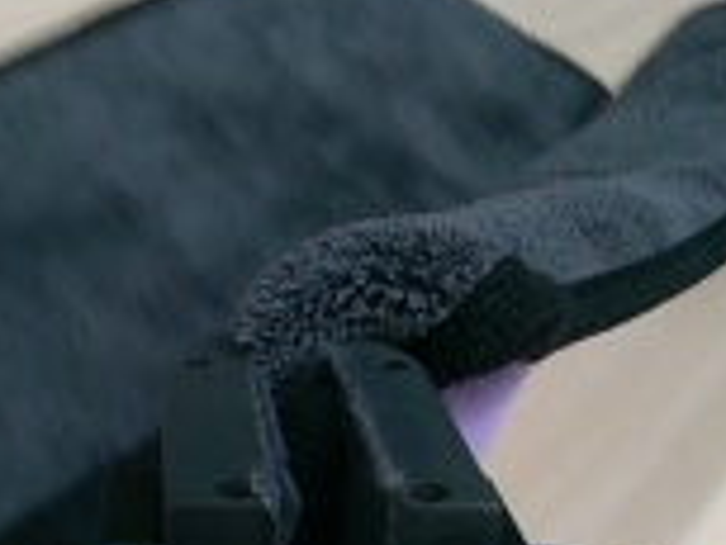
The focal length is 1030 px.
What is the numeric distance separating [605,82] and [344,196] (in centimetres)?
18.6

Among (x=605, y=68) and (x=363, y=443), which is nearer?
(x=363, y=443)

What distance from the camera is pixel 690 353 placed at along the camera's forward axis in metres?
0.357

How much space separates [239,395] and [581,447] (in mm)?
218

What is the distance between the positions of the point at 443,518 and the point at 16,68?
274mm

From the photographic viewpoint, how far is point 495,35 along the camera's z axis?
1.528 ft

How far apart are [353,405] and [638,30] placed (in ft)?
1.587

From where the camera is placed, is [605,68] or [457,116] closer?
[457,116]

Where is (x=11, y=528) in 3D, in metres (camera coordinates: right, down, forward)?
(-0.073, 0.053, 0.204)

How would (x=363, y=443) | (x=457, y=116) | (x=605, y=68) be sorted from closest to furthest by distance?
(x=363, y=443), (x=457, y=116), (x=605, y=68)

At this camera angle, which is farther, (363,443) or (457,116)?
(457,116)

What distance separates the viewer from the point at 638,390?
331 millimetres

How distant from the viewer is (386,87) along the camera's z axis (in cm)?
39.9

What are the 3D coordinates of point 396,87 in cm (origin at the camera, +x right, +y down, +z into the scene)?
(1.1, -6.9, 40.1)

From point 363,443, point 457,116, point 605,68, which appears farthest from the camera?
point 605,68

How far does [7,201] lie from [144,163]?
4.9 centimetres

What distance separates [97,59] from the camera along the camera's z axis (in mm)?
335

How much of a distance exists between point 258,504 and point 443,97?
0.343 meters

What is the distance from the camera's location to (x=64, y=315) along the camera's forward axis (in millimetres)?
251

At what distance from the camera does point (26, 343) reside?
0.787 feet

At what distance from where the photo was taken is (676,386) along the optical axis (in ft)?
1.118

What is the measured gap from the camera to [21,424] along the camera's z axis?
223 millimetres

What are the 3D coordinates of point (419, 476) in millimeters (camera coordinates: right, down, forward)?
(4, 16, 83)
